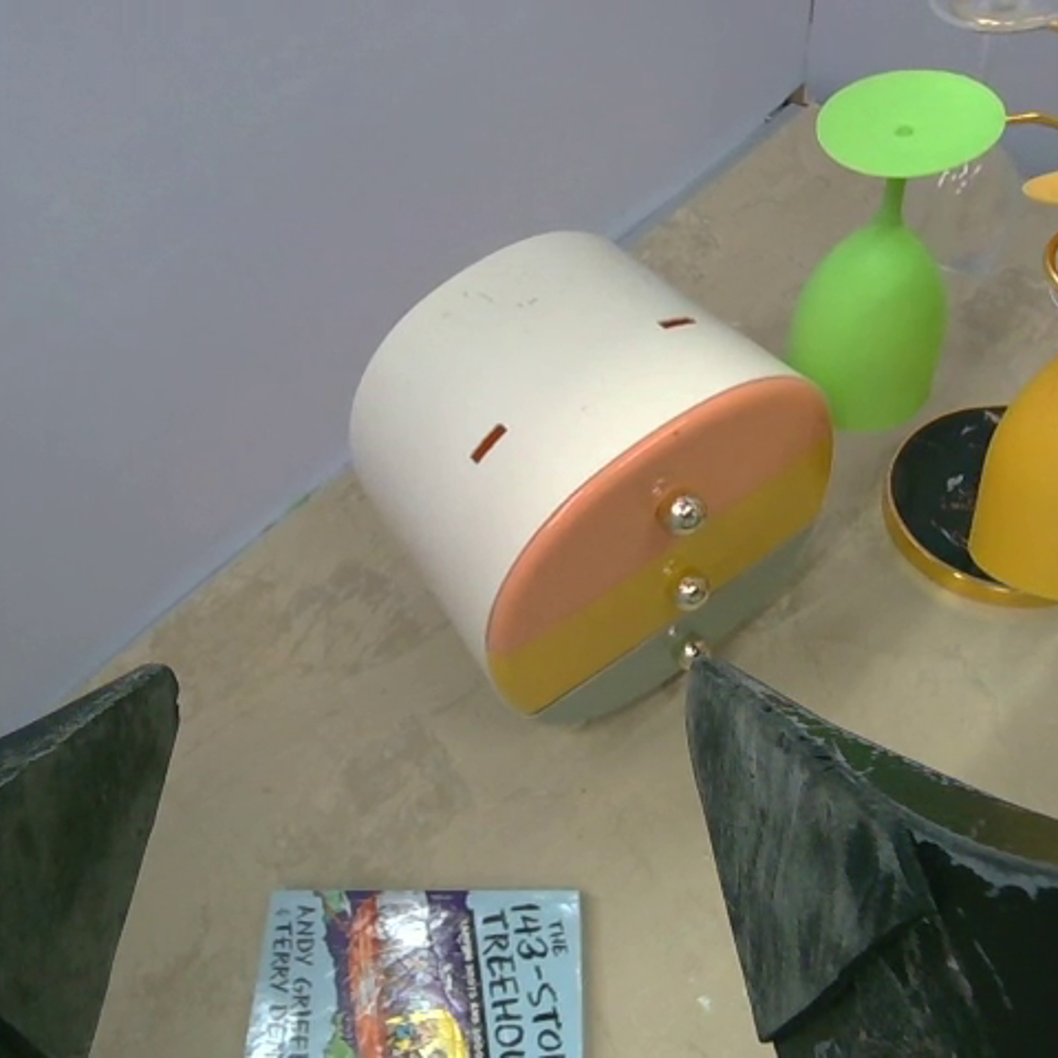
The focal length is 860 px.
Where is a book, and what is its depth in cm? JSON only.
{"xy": [373, 970], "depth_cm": 50.7}
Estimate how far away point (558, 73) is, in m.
0.688
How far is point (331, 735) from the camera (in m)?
0.618
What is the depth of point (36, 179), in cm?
48.6
